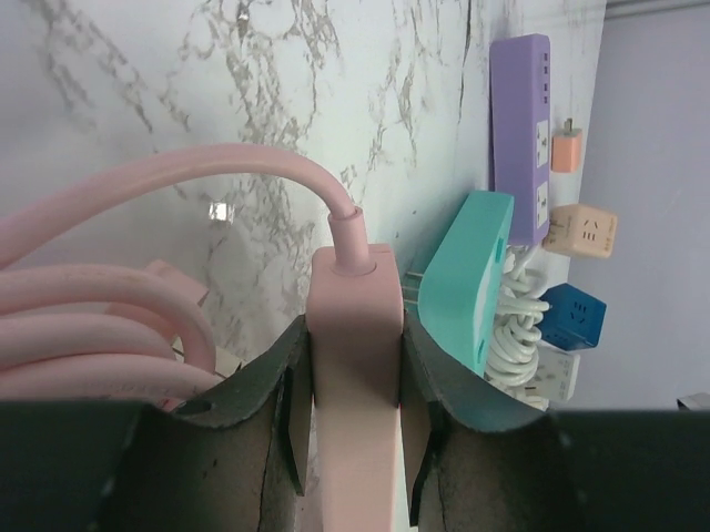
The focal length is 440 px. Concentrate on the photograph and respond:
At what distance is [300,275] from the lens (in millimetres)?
186

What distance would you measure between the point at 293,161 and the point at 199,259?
0.055 m

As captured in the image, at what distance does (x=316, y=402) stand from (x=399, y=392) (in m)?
0.026

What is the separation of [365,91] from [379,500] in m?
0.172

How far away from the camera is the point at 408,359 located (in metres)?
0.111

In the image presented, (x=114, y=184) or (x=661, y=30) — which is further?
(x=661, y=30)

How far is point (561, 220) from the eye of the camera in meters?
0.516

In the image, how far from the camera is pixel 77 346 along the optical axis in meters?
0.078

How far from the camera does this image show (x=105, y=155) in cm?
11.5

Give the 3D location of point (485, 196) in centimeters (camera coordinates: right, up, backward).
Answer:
(8.7, 5.0, -30.7)

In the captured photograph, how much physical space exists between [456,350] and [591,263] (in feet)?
2.102

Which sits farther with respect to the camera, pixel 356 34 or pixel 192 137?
pixel 356 34

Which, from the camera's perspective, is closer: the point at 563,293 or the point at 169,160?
the point at 169,160

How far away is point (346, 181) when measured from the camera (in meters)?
0.201

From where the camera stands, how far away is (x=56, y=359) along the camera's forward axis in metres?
0.077

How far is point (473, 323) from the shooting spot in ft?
0.743

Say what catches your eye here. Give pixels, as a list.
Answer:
- pink cable [222, 165]

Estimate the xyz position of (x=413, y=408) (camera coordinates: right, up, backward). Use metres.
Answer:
(0.013, -0.034, -0.105)
